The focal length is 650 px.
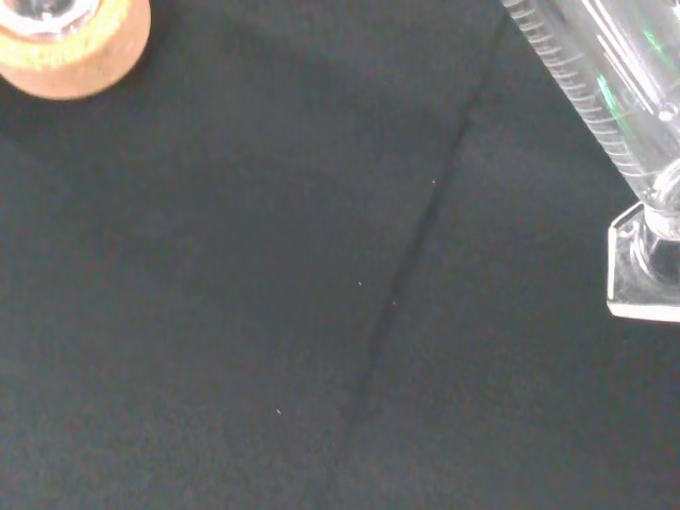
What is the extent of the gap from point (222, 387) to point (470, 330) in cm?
11.4

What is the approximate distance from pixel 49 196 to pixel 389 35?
0.18 metres

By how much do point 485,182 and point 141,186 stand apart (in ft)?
0.53

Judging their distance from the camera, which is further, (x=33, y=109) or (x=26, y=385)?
(x=33, y=109)

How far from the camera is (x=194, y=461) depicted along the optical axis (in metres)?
0.28

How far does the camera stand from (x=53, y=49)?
0.926 ft

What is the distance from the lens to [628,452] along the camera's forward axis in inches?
11.42

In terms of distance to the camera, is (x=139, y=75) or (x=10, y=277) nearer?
(x=10, y=277)

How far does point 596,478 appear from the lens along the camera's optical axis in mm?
287

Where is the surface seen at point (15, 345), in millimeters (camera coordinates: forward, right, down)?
(285, -142, 39)

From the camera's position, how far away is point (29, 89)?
30.1cm

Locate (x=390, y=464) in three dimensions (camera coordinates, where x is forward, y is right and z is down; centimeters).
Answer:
(28.3, 2.1, 9.1)

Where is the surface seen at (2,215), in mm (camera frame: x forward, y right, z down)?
(295, -153, -18)

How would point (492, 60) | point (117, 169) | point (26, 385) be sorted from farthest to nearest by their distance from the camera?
point (492, 60) > point (117, 169) > point (26, 385)

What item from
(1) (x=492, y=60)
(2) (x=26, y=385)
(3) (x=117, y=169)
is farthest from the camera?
(1) (x=492, y=60)

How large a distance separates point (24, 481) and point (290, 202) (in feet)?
0.54

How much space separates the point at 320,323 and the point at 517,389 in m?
0.09

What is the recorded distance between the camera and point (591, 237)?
1.012 feet

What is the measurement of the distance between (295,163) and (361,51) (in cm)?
6.6

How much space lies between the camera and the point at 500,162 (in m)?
0.31

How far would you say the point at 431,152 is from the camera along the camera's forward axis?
12.30 inches

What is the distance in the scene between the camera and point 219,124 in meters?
0.31
